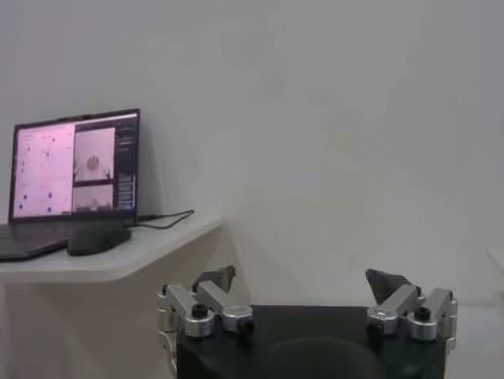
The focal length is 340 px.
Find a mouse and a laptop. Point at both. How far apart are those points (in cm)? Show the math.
Mouse: pixel (94, 240), depth: about 50.3 cm
Laptop: pixel (75, 152), depth: about 79.1 cm
Difference in the image plane: about 26.6 cm
Depth difference = 79.1 - 50.3 = 28.8 cm
Total distance = sqrt(difference in the image plane^2 + depth difference^2) = sqrt(26.6^2 + 28.8^2) = 39.2 cm
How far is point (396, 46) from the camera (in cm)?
63.8
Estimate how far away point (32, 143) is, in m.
0.826
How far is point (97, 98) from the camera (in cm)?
80.9
